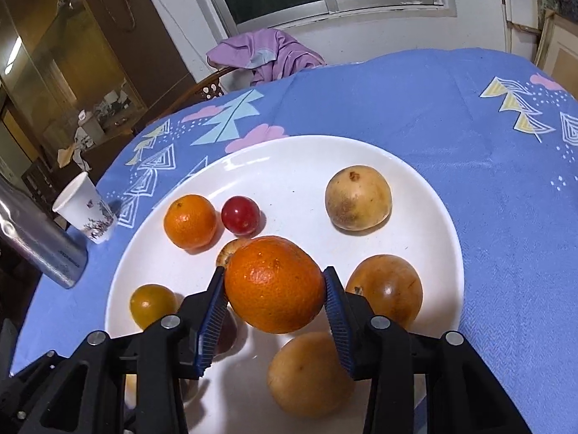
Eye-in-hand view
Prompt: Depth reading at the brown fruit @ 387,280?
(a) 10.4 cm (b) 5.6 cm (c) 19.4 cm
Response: (a) 10.4 cm

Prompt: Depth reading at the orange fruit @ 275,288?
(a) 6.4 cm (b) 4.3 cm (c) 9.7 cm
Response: (c) 9.7 cm

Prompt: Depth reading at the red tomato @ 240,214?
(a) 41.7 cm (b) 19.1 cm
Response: (b) 19.1 cm

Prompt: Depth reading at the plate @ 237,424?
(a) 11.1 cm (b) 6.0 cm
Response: (a) 11.1 cm

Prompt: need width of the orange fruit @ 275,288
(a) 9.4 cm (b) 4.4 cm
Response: (b) 4.4 cm

